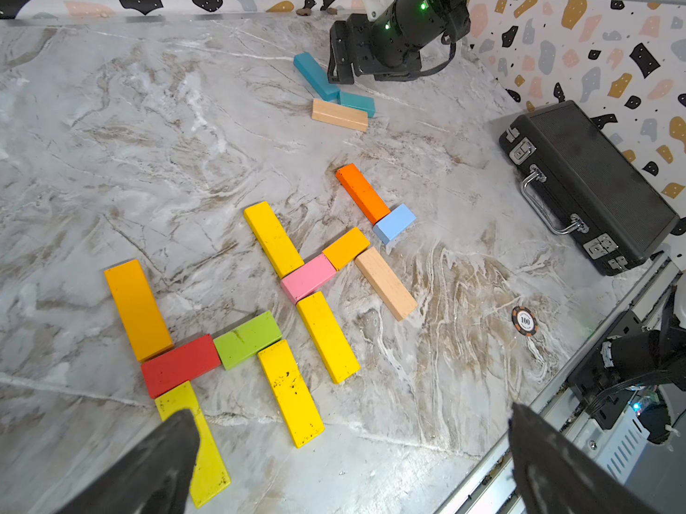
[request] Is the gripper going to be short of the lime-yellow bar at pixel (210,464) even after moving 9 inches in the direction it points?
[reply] no
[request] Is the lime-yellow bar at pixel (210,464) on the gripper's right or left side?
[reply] left
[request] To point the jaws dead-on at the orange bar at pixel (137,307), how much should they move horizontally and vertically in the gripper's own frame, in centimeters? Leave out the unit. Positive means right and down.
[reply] (-20.1, 9.4)
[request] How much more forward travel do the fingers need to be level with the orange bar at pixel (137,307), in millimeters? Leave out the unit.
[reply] 177
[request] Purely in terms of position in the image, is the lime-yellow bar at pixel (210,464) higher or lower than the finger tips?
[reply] lower
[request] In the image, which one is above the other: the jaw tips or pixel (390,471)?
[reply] the jaw tips
